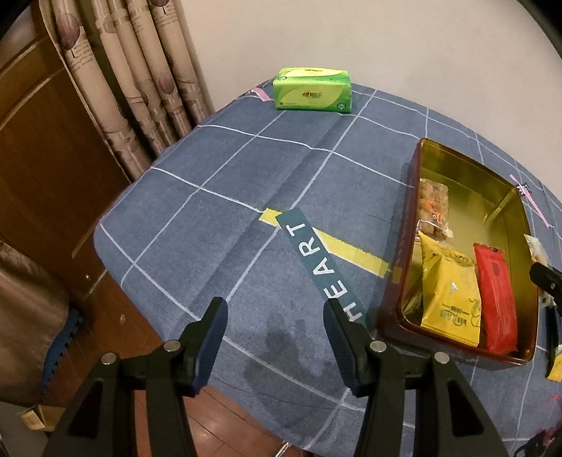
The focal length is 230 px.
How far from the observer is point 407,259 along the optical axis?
0.15 metres

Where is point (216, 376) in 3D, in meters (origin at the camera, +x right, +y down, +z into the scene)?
(-0.053, 0.122, 0.152)

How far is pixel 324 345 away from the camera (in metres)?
0.16

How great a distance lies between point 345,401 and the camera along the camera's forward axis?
133mm

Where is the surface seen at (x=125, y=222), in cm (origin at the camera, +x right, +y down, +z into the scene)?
(-21.3, -1.1, 25.7)

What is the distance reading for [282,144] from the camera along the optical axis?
0.31 meters

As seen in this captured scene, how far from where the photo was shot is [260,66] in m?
0.54

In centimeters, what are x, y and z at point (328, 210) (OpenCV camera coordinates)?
(5.0, -1.9, 23.6)

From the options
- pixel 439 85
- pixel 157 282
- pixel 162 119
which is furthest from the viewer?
pixel 162 119

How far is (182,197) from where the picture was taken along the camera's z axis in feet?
0.89

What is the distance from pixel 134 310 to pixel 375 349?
91.7cm

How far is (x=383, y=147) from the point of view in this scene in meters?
0.29

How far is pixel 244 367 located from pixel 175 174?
0.27 meters

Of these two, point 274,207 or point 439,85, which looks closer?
point 274,207

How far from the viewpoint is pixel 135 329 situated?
0.66 metres

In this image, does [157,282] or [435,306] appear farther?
[157,282]

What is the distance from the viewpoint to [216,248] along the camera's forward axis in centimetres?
22.3

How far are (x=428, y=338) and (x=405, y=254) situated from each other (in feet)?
0.22

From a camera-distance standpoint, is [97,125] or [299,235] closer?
[299,235]

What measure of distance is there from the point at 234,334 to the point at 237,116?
1.203ft

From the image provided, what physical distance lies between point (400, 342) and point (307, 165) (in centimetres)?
22.4

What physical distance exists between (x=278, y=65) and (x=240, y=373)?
0.68m

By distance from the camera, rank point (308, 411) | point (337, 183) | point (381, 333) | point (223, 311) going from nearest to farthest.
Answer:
point (223, 311), point (308, 411), point (381, 333), point (337, 183)
